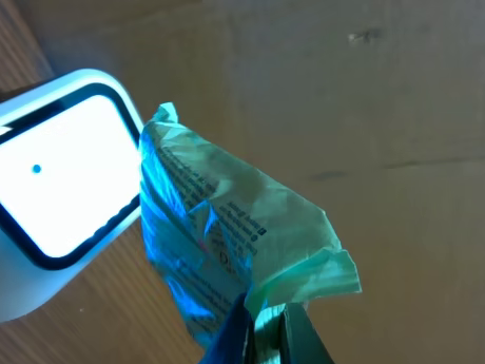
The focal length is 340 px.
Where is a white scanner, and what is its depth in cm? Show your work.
Position in the image: (36, 161)
Opposite edges: (37, 88), (37, 307)
Size in the image = 307 - 88 = 219 px
Physical size ≈ 10.3 cm
Distance = focal length * physical size / size in the image = 340 * 10.3 / 219 = 16.0 cm
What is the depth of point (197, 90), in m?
0.257
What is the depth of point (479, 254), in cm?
28.3
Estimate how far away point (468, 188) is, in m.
0.255
